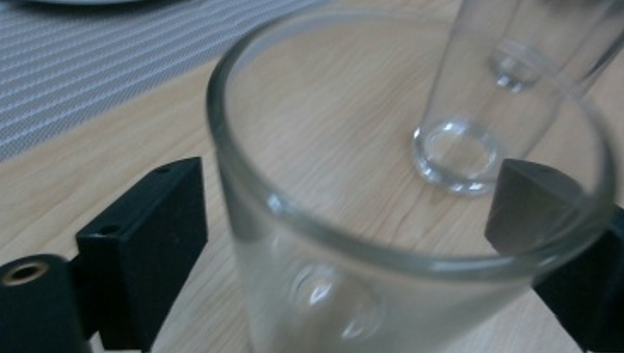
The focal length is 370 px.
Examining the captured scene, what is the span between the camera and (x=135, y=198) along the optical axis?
3.02 inches

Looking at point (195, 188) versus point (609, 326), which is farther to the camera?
point (195, 188)

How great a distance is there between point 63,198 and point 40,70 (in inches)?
4.31

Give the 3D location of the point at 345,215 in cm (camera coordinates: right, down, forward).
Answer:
(1.5, 1.8, 17.1)

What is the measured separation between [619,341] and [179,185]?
0.094 metres

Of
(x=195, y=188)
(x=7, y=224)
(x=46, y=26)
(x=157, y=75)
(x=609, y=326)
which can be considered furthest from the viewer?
(x=46, y=26)

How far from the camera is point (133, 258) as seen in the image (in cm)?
6.6

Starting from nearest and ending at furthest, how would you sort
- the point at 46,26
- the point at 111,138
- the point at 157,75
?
the point at 111,138 → the point at 157,75 → the point at 46,26

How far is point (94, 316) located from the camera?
6.7 cm

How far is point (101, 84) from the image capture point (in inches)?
8.82

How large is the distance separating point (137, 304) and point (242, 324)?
0.081m

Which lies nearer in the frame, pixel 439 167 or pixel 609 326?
pixel 609 326

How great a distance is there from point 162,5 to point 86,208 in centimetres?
19.5

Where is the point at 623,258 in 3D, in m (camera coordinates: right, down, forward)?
(0.055, 0.015, 0.065)

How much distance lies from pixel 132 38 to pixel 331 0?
168mm

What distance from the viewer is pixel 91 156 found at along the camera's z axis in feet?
0.616

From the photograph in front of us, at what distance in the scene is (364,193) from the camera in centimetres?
17.9

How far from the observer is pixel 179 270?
3.35 inches

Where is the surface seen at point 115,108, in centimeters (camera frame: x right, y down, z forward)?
(-11.2, -3.9, 21.1)

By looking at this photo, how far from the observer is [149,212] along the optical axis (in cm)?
7.2

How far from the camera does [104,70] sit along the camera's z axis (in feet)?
0.765

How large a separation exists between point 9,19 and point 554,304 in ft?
1.154

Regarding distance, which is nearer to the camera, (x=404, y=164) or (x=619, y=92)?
(x=404, y=164)
